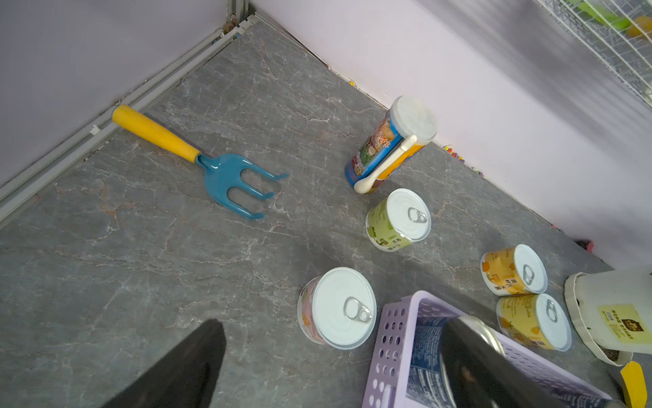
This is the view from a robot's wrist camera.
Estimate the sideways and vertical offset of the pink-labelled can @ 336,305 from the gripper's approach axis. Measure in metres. right 0.008, down 0.115
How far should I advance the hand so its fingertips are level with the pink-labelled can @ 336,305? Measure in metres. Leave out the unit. 0.109
